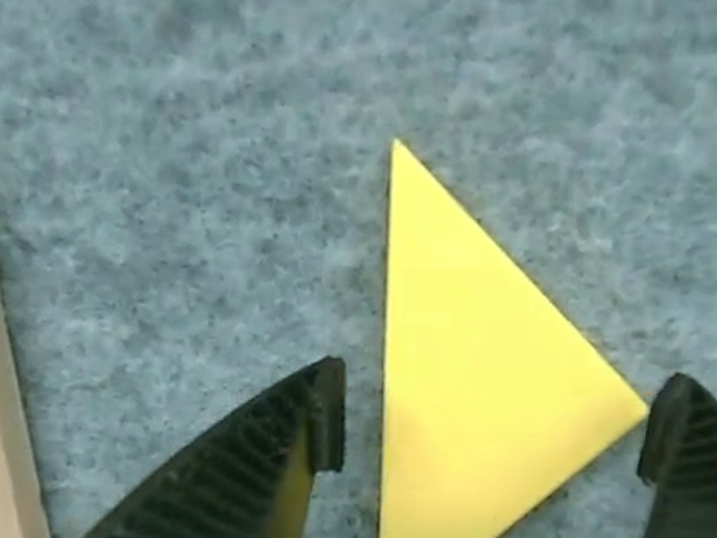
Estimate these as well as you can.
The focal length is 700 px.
### How far is the spot at pixel (242, 84) from me, looking through this camera (inches)? Use a full sentence.
From where the picture was taken, the spot at pixel (242, 84) is about 4.9 inches away.

### Not the pixel distance, the real one: how far is the spot at pixel (241, 200) from the yellow triangle at (472, 379) (inches)? Use a full sentence.
The estimated distance from the yellow triangle at (472, 379) to the spot at pixel (241, 200) is 2.1 inches.

### Let me know the depth of the spot at pixel (412, 495). In inches, please. Use a full sentence.
The depth of the spot at pixel (412, 495) is 5.2 inches.

### what depth is the yellow triangle at (472, 379) at
In inches, please. Use a full sentence.
The yellow triangle at (472, 379) sits 5.0 inches from the camera.

### What's the depth to the spot at pixel (255, 512) (inches)? Use a full sentence.
The spot at pixel (255, 512) lies at roughly 3.5 inches from the camera.

### The spot at pixel (95, 518) vs the spot at pixel (545, 394): is the first one nearer the camera? Write 1 for yes and 0 for no.
0

